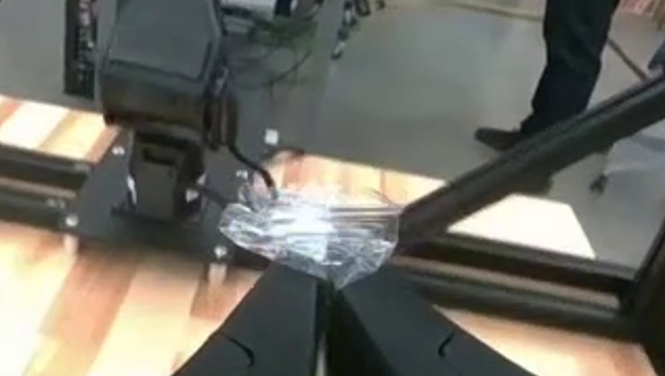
Could you tell me how far apart the spot at x=221, y=246 and the spot at x=653, y=204 really are (metres)?
I get 2.47 m.
Give me the depth of the spot at x=217, y=265. Give it in metres.
0.47 m.
Please determine how far apart the spot at x=334, y=112 and the spot at x=217, y=265 are. Give it in metres.
2.26 m or so.
What is the depth value of the spot at x=483, y=110 (metres)?
Somewhere near 3.00 m.
I need to know: is the spot at x=269, y=32 nearer the camera than the spot at x=194, y=185 is?
No.
What's the as-the-crow-flies distance from the spot at x=194, y=185 to the spot at x=269, y=32 (metres)?
Roughly 2.29 m in a straight line.
In this picture, how far from the camera is the spot at x=334, y=112 (metres)?
The camera is 2.70 m from the spot at x=334, y=112.
